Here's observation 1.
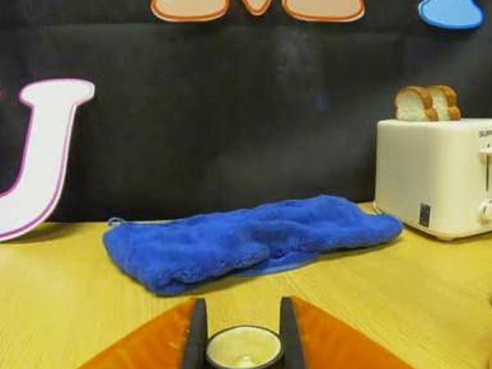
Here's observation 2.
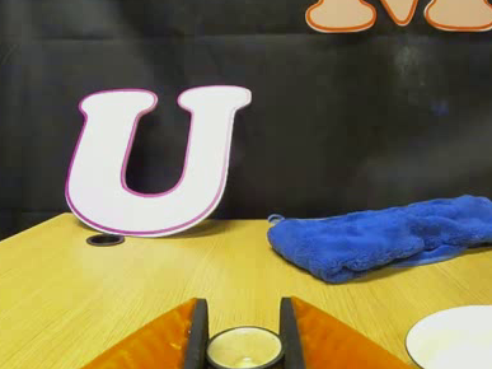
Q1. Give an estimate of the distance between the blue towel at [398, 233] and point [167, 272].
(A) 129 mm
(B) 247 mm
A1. (B)

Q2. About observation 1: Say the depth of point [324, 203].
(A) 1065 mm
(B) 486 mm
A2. (B)

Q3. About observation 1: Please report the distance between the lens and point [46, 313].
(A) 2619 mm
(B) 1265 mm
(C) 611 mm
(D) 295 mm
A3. (D)

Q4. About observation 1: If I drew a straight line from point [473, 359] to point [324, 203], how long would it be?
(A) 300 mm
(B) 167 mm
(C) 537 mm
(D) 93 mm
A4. (A)

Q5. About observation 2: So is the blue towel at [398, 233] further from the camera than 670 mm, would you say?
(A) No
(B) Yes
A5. (A)

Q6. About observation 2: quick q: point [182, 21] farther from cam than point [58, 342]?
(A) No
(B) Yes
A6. (B)

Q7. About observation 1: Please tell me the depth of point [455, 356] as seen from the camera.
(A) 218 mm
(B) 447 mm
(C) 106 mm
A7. (A)

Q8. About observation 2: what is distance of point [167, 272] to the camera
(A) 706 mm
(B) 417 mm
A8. (B)

